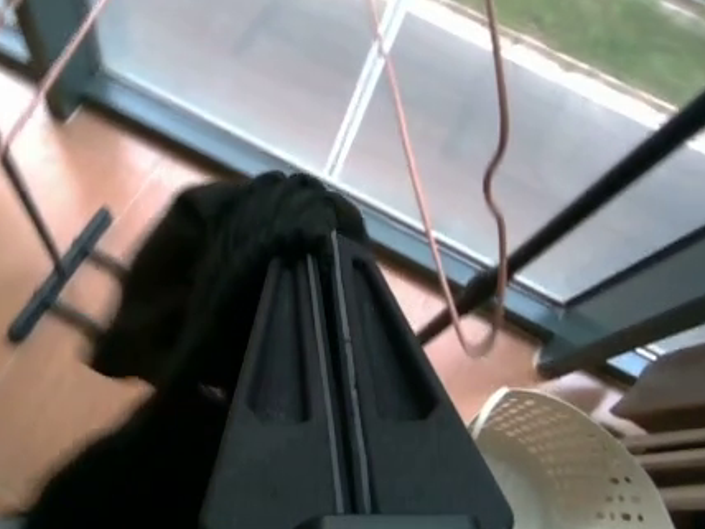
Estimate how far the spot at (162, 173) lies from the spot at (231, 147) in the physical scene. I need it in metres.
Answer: Approx. 0.21 metres.
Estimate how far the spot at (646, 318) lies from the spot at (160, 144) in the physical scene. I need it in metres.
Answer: Approx. 1.23 metres.
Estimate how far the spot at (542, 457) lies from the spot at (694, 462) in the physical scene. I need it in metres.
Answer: Approx. 0.27 metres.
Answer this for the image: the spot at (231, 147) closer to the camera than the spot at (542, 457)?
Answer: No.
